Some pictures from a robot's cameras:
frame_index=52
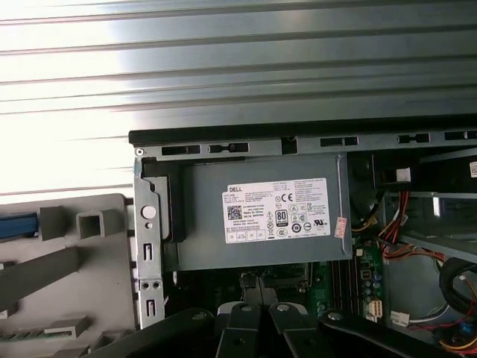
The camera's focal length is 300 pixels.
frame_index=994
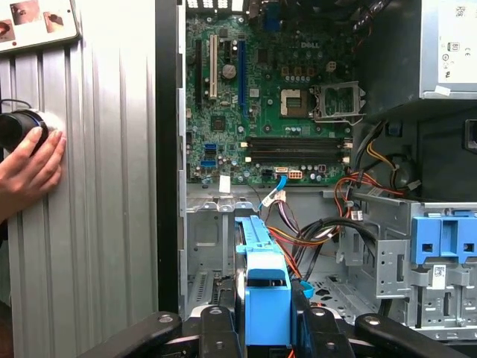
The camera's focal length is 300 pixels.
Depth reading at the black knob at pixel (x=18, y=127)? 388 millimetres
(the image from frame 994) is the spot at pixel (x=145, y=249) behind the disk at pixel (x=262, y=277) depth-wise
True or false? true
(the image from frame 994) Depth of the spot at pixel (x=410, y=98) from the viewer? 305 millimetres
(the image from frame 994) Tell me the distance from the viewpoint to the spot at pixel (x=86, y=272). 447 millimetres
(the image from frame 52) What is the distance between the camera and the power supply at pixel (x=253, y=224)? 215 millimetres
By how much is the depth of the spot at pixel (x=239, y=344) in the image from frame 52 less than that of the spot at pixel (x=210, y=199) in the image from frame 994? 315 millimetres
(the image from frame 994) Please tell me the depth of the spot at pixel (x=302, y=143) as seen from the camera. 425 millimetres
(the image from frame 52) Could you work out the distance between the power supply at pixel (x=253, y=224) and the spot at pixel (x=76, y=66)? 321 millimetres
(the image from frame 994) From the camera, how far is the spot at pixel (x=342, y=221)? 378 millimetres
